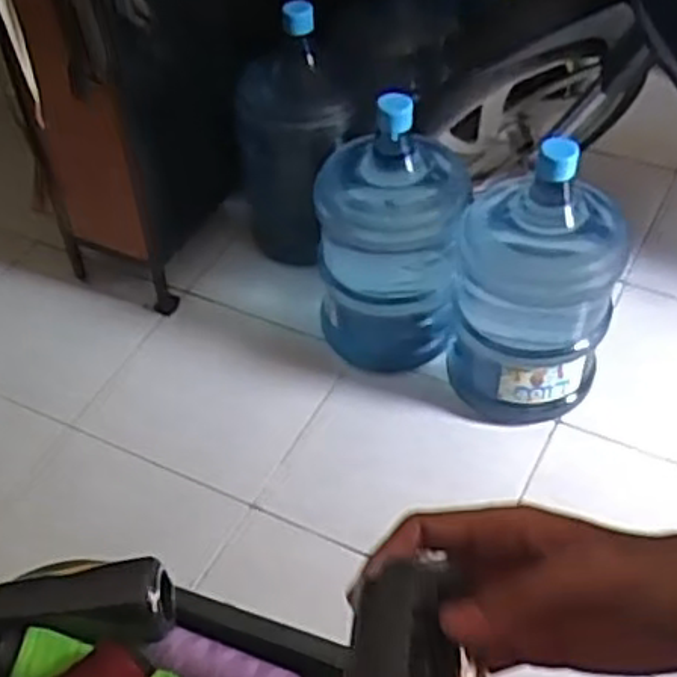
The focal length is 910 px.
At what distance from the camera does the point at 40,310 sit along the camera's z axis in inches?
70.30

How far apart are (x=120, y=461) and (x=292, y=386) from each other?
13.25 inches

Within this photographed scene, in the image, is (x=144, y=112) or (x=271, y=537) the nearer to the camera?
(x=271, y=537)

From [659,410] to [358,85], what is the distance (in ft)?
2.604

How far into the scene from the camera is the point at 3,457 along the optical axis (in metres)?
1.573

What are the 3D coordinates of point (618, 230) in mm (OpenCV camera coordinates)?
(436, -165, 1479)

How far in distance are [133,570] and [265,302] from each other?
1.277 m

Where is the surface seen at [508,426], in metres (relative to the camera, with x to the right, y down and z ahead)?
(0.295, 0.155, 1.598)

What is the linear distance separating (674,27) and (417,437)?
29.59 inches

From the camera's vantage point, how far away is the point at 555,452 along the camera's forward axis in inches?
61.73

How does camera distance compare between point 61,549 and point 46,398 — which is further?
point 46,398

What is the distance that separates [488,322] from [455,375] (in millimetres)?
204

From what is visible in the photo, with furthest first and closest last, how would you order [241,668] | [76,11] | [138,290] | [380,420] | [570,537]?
[138,290] > [380,420] > [76,11] > [241,668] > [570,537]

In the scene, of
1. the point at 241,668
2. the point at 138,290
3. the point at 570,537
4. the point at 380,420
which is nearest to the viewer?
the point at 570,537

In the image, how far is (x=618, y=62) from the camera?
157.2cm

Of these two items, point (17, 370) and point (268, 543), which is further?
point (17, 370)

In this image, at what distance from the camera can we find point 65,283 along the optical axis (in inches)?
72.54

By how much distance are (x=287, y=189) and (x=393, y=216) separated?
0.300 m

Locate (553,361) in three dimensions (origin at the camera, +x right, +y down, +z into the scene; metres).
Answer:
(0.347, 0.040, 1.503)

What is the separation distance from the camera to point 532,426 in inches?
62.70

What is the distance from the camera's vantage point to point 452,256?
1.564 m

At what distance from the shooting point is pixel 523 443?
5.182 feet

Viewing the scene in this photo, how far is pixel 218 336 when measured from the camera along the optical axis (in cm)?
175.9
